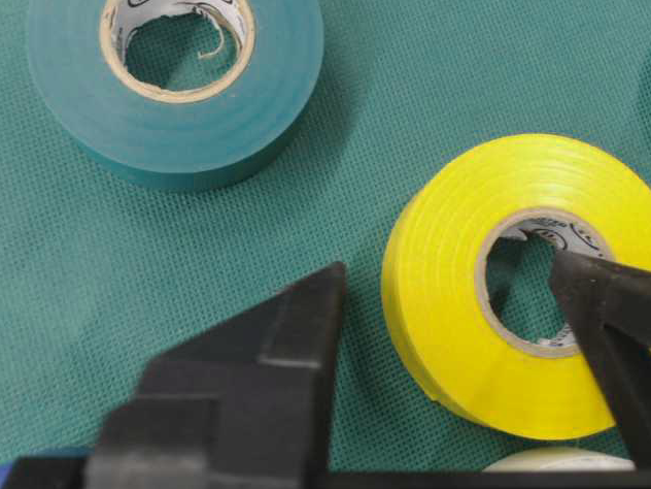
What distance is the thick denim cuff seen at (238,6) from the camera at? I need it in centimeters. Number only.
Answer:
No thick denim cuff in this image.
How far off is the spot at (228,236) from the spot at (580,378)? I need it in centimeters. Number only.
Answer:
9.4
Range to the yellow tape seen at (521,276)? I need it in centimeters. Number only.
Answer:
18.2
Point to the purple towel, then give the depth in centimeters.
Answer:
No purple towel visible.
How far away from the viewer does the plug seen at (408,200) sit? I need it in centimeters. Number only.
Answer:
Not found.
